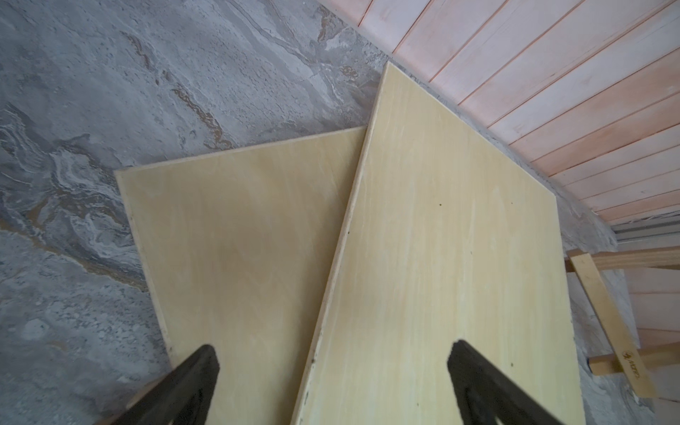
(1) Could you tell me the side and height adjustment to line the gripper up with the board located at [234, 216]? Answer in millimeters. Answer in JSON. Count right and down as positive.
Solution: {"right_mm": -67, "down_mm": -15}
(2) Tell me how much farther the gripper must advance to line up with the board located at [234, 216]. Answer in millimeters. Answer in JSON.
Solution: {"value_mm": 82}
